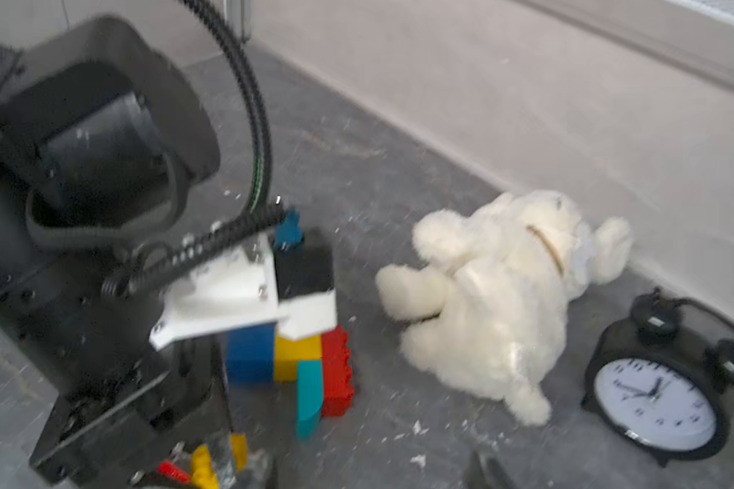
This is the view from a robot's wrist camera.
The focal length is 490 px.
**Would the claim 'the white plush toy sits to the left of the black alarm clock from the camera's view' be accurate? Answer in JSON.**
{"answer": "yes"}

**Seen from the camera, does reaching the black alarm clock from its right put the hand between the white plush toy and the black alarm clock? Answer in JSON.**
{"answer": "no"}

